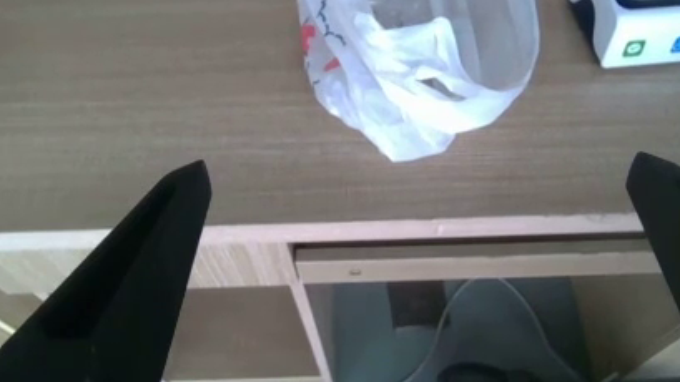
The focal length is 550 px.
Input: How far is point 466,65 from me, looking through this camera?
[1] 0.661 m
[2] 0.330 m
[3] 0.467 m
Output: 3
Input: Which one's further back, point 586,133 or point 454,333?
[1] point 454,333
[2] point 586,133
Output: 1
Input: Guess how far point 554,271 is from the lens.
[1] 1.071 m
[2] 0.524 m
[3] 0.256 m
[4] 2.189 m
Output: 2
